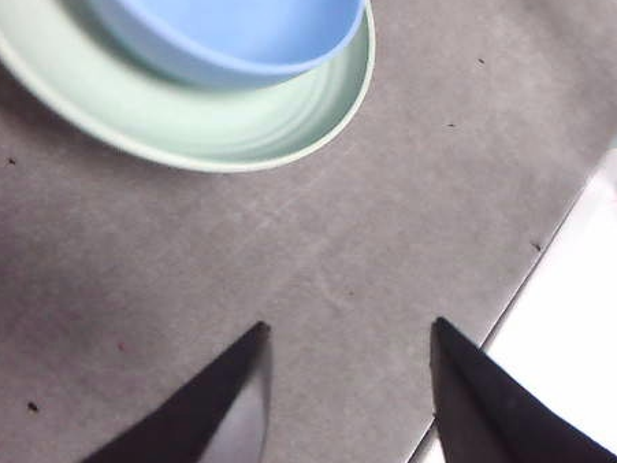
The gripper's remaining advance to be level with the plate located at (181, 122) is 23 cm.
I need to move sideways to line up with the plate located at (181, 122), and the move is 10 cm to the left.
